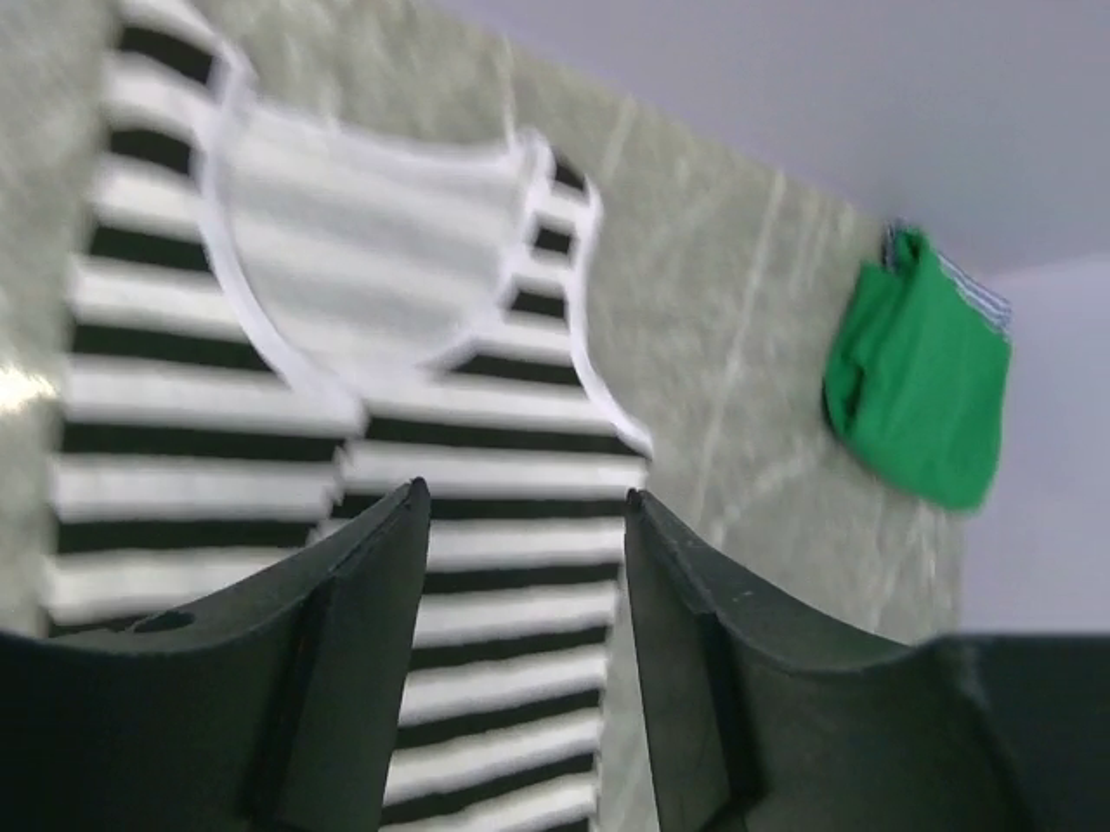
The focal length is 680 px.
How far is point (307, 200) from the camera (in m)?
0.312
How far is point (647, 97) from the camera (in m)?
0.425
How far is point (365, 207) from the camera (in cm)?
32.8
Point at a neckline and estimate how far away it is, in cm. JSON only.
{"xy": [240, 99], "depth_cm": 29.5}
